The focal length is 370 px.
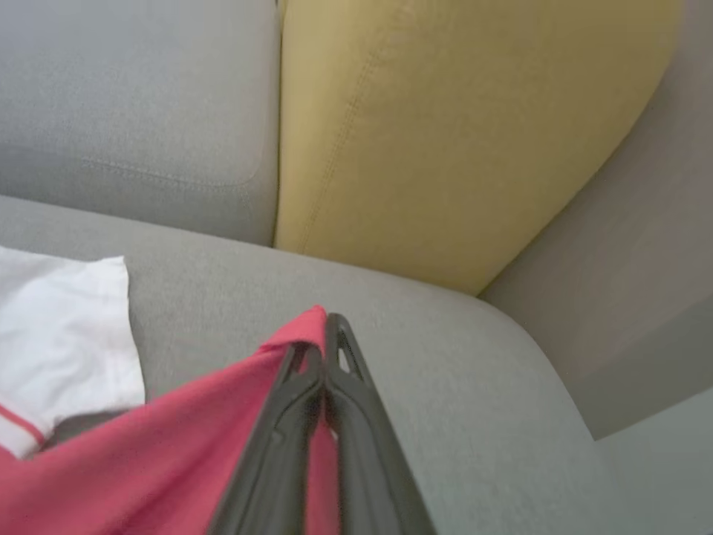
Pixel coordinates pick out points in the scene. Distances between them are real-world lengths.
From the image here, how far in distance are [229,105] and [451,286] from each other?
42.4cm

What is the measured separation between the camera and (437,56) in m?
0.312

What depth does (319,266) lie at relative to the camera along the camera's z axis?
360 mm

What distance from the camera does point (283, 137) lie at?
0.594m

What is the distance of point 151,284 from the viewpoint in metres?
0.258

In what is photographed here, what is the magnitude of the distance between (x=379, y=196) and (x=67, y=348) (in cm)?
30.1

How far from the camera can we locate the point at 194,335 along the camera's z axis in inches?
9.30

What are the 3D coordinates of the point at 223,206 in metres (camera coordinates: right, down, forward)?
(-0.161, -0.074, 0.438)

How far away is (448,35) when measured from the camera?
305 millimetres

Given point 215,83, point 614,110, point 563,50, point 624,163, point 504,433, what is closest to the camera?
point 504,433

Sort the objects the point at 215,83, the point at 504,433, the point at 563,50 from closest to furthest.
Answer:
the point at 504,433 < the point at 563,50 < the point at 215,83

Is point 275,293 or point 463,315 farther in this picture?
point 463,315

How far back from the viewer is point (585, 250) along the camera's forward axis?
45.3cm

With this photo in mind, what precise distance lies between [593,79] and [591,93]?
0.042 ft

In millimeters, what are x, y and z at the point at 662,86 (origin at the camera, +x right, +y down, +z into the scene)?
(312, -184, 406)

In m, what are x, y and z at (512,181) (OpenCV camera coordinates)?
(0.156, -0.086, 0.395)

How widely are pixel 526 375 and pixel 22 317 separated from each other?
15.52 inches

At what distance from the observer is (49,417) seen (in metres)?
0.162

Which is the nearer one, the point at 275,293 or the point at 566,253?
the point at 275,293

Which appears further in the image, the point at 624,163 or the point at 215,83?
the point at 215,83

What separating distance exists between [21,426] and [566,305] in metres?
0.522

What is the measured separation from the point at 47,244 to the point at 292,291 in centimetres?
19.2

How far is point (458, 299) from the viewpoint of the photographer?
41.9 cm
